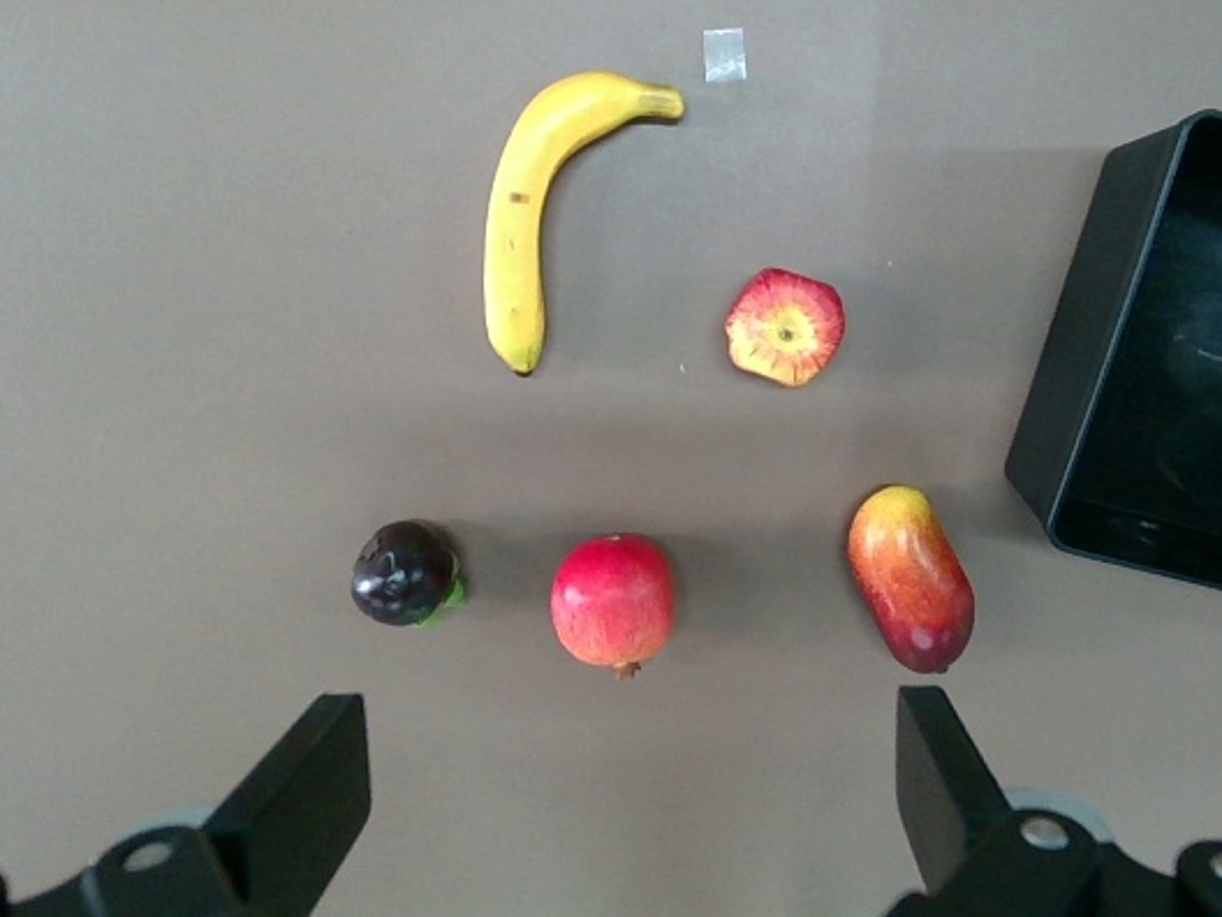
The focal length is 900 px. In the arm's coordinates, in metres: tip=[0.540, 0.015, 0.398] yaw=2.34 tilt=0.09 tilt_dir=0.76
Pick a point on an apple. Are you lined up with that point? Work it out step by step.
Apple: at (788, 325)
Spot straight below the gripper: (679, 355)
Gap right in the picture ~ 0.063 m
Gap up in the picture ~ 0.026 m
Picture right, in the arm's axes = (cos(yaw), sin(yaw)) = (cos(2.34), sin(2.34)) = (-0.696, 0.718)
Picture up, in the arm's axes = (-sin(yaw), cos(yaw)) = (-0.718, -0.696)
Move = gap right * picture right + gap up * picture up = 0.063 * (-0.696, 0.718) + 0.026 * (-0.718, -0.696) = (-0.063, 0.027) m
New position = tip + move = (0.540, 0.015) + (-0.063, 0.027) = (0.477, 0.042) m
Distance to move = sqrt((-0.063)**2 + 0.027**2) = 0.069 m
Lined up (within 0.02 m)? 0.069 >= 0.02, so no
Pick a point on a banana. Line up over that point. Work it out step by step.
Banana: at (586, 105)
Spot straight below the gripper: (679, 355)
Gap right in the picture ~ -0.049 m
Gap up in the picture ~ 0.149 m
Picture right, in the arm's axes = (cos(yaw), sin(yaw)) = (cos(2.34), sin(2.34)) = (-0.696, 0.718)
Picture up, in the arm's axes = (-sin(yaw), cos(yaw)) = (-0.718, -0.696)
Move = gap right * picture right + gap up * picture up = -0.049 * (-0.696, 0.718) + 0.149 * (-0.718, -0.696) = (-0.073, -0.139) m
New position = tip + move = (0.540, 0.015) + (-0.073, -0.139) = (0.467, -0.124) m
Distance to move = sqrt((-0.073)**2 + (-0.139)**2) = 0.157 m
Lined up already (within 0.02 m)? 0.157 >= 0.02, so no
